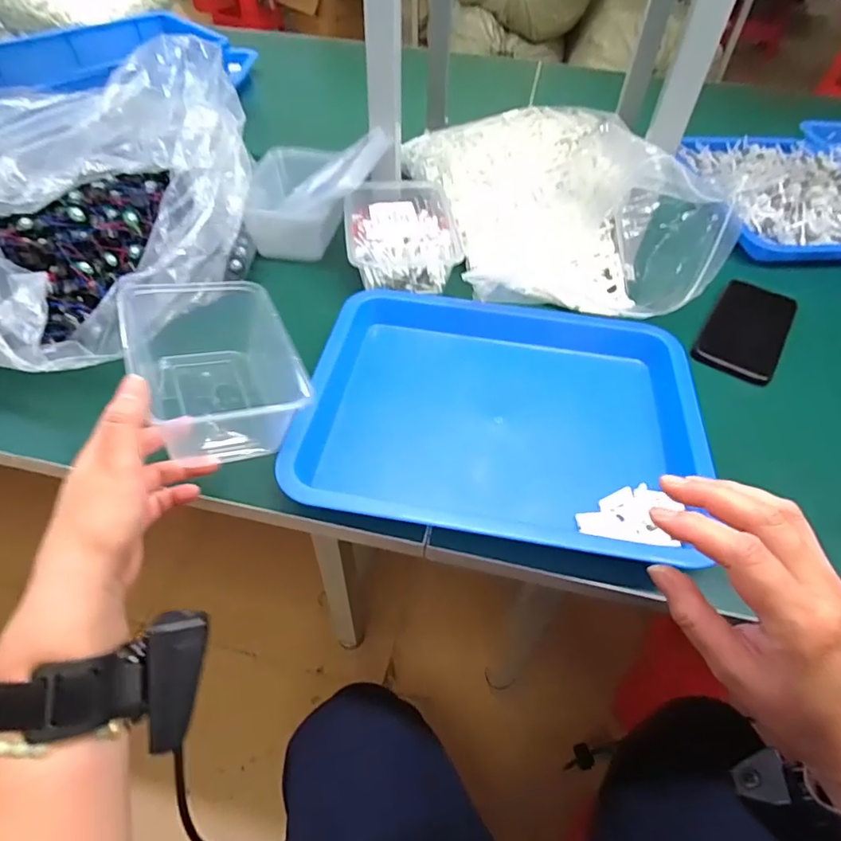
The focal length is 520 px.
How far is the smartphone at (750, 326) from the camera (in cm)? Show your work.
Opposite edges: (759, 287), (725, 373)
True span across the view ≈ 10.1 cm
Span in the image = √((759 − 725)² + (373 − 287)²) = 92 px
Depth = focal length × true span / span in the image = 520 × 10.1 / 92 = 57.1 cm
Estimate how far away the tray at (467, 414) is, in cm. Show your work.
Opposite edges: (312, 387), (711, 454)
True span across the view ≈ 36.7 cm
Span in the image = √((711 − 312)² + (454 − 387)²) = 405 px
Depth = focal length × true span / span in the image = 520 × 36.7 / 405 = 47.1 cm
